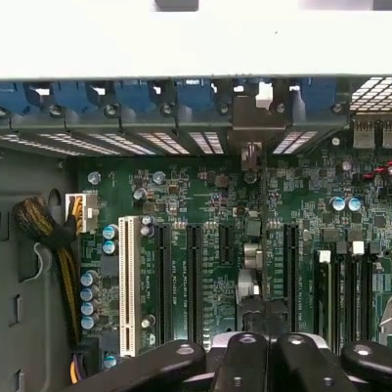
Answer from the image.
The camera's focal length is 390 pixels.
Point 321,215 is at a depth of 0.240 m.
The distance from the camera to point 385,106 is 0.189 m.
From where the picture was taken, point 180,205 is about 0.250 m away.
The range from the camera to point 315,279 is 0.239 m.
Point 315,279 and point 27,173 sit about 0.178 m from each other.
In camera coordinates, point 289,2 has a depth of 0.257 m.
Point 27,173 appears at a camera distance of 0.212 m.
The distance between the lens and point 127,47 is 0.101 m.
